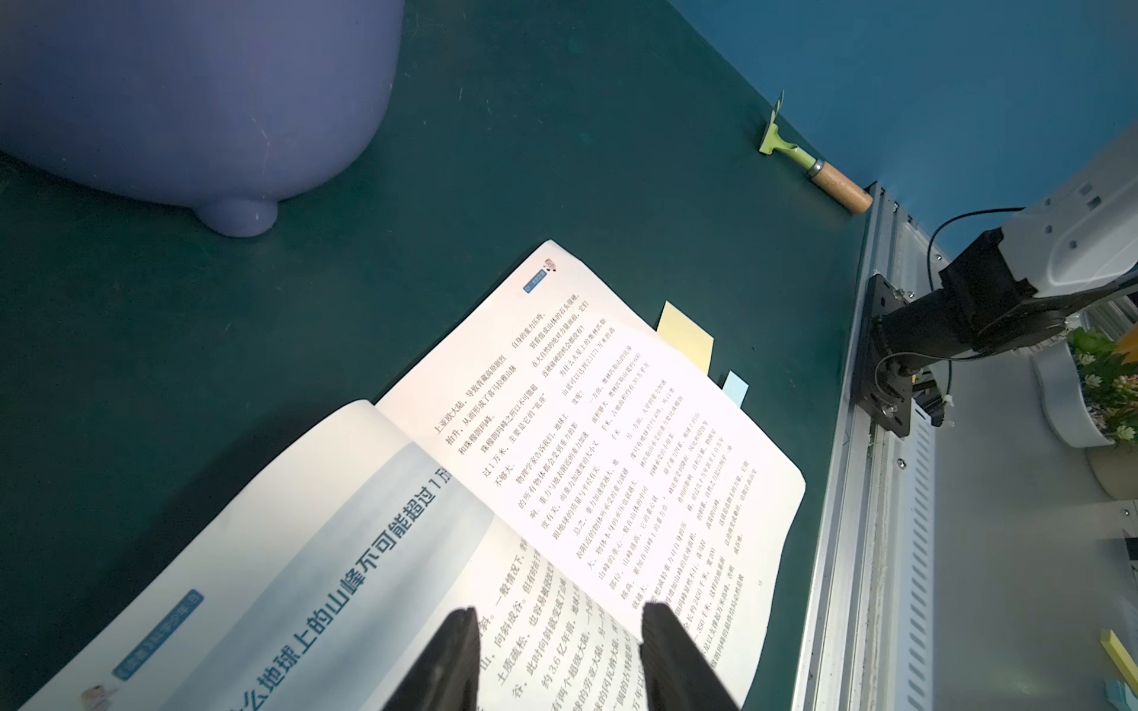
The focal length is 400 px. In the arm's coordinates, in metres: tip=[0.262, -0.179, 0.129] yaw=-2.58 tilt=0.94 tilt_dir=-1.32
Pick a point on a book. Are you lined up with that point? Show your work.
Book: pixel (555, 482)
Going straight down, the gripper lands at: (485, 574)
Gap right in the image ≈ 0.040 m
Gap up in the image ≈ 0.040 m
Image right, in the arm's axes = (cos(yaw), sin(yaw)) = (cos(-2.58), sin(-2.58)) = (-0.846, -0.533)
Image up, in the arm's axes = (-sin(yaw), cos(yaw)) = (0.533, -0.846)
Move = gap right × image right + gap up × image up = 0.040 × (-0.846, -0.533) + 0.040 × (0.533, -0.846) = (-0.013, -0.055) m
Goal = tip + move = (0.262, -0.179) + (-0.013, -0.055) = (0.249, -0.234) m
Length of the move = √((-0.013)² + (-0.055)²) = 0.057 m
Lined up (within 0.02 m)? 0.057 ≥ 0.02, so no
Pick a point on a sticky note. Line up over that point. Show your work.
Sticky note: pixel (689, 339)
Going straight down, the gripper lands at: (485, 574)
Gap right in the image ≈ 0.151 m
Gap up in the image ≈ 0.147 m
Image right, in the arm's axes = (cos(yaw), sin(yaw)) = (cos(-2.58), sin(-2.58)) = (-0.846, -0.533)
Image up, in the arm's axes = (-sin(yaw), cos(yaw)) = (0.533, -0.846)
Move = gap right × image right + gap up × image up = 0.151 × (-0.846, -0.533) + 0.147 × (0.533, -0.846) = (-0.049, -0.205) m
Goal = tip + move = (0.262, -0.179) + (-0.049, -0.205) = (0.213, -0.384) m
Length of the move = √((-0.049)² + (-0.205)²) = 0.211 m
Lined up before moving (within 0.02 m)? 0.211 ≥ 0.02, so no
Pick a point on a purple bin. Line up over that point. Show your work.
Purple bin: pixel (203, 105)
Going straight down, the gripper lands at: (485, 574)
Gap right in the image ≈ -0.121 m
Gap up in the image ≈ 0.141 m
Image right, in the arm's axes = (cos(yaw), sin(yaw)) = (cos(-2.58), sin(-2.58)) = (-0.846, -0.533)
Image up, in the arm's axes = (-sin(yaw), cos(yaw)) = (0.533, -0.846)
Move = gap right × image right + gap up × image up = -0.121 × (-0.846, -0.533) + 0.141 × (0.533, -0.846) = (0.178, -0.055) m
Goal = tip + move = (0.262, -0.179) + (0.178, -0.055) = (0.440, -0.234) m
Length of the move = √(0.178² + (-0.055)²) = 0.186 m
Lined up before moving (within 0.02 m)? 0.186 ≥ 0.02, so no
